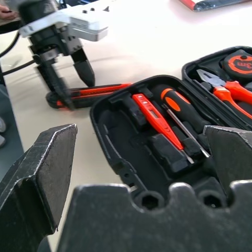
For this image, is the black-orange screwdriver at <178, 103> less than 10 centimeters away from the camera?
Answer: no
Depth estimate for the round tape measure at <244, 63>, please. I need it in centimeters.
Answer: about 29.0 centimeters
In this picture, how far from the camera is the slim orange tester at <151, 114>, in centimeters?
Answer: about 25.1 centimeters
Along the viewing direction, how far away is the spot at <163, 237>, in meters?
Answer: about 0.041 meters
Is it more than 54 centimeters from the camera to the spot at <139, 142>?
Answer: no
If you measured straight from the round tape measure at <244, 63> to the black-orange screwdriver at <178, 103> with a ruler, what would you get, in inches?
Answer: about 4.8 inches
